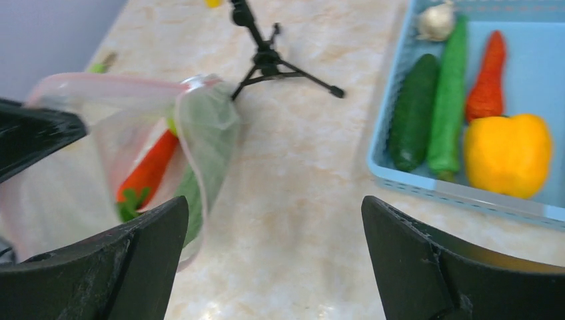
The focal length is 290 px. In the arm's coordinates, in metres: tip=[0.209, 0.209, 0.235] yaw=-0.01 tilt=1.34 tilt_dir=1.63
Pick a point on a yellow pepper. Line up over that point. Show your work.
Yellow pepper: at (507, 143)
Going straight down, the gripper lands at: (336, 258)
Gap right in the picture ≈ 0.179 m
Gap up in the picture ≈ 0.086 m
Picture right, in the arm's axes = (cos(yaw), sin(yaw)) = (cos(-0.01), sin(-0.01)) = (1.000, -0.010)
Picture up, in the arm's axes = (-sin(yaw), cos(yaw)) = (0.010, 1.000)
Move = gap right * picture right + gap up * picture up = 0.179 * (1.000, -0.010) + 0.086 * (0.010, 1.000) = (0.180, 0.084) m
Goal = tip + move = (0.209, 0.209) + (0.180, 0.084) = (0.389, 0.293) m
Length of the move = sqrt(0.180^2 + 0.084^2) = 0.199 m
Lined up before moving (within 0.02 m)? 0.199 >= 0.02, so no
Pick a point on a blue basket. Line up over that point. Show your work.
Blue basket: at (528, 20)
Going straight down, the gripper lands at: (336, 258)
Gap right in the picture ≈ 0.276 m
Gap up in the picture ≈ 0.280 m
Picture right, in the arm's axes = (cos(yaw), sin(yaw)) = (cos(-0.01), sin(-0.01)) = (1.000, -0.010)
Picture up, in the arm's axes = (-sin(yaw), cos(yaw)) = (0.010, 1.000)
Move = gap right * picture right + gap up * picture up = 0.276 * (1.000, -0.010) + 0.280 * (0.010, 1.000) = (0.279, 0.277) m
Goal = tip + move = (0.209, 0.209) + (0.279, 0.277) = (0.488, 0.486) m
Length of the move = sqrt(0.279^2 + 0.277^2) = 0.393 m
Lined up before moving (within 0.02 m)? 0.393 >= 0.02, so no
